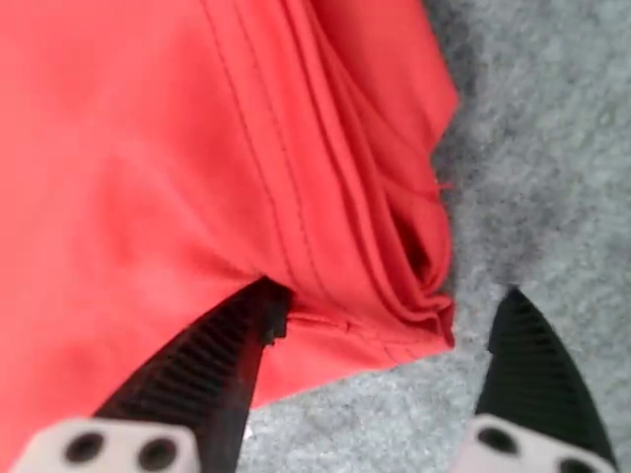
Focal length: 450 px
Which of the spot at (358,320) or the spot at (370,23) is the shorter distance from the camera?
1. the spot at (358,320) 2. the spot at (370,23)
2.
The spot at (589,173) — depth?
1. 5.2 cm 2. 20.2 cm 3. 39.7 cm 4. 10.3 cm
4.
What's the camera depth reading for the spot at (433,92)?
1. 5.3 cm 2. 17.2 cm 3. 9.5 cm
3.
Need depth of the spot at (536,75) from the camera.
1. 14.1 cm 2. 9.4 cm 3. 6.3 cm
2.
Distance, the spot at (234,354) to the spot at (589,173)?
1. 3.7 cm 2. 9.0 cm 3. 2.4 cm 4. 5.8 cm
2.
I need to know: is the spot at (234,354) over 17 cm from the camera?
1. Yes 2. No
2.
What's the depth to the spot at (415,43)?
1. 9.2 cm 2. 2.4 cm 3. 4.7 cm 4. 18.1 cm
1.
Using depth, how far is the spot at (358,320) from the spot at (415,43)?
1. 1.9 cm 2. 1.0 cm 3. 6.7 cm 4. 3.5 cm
3.
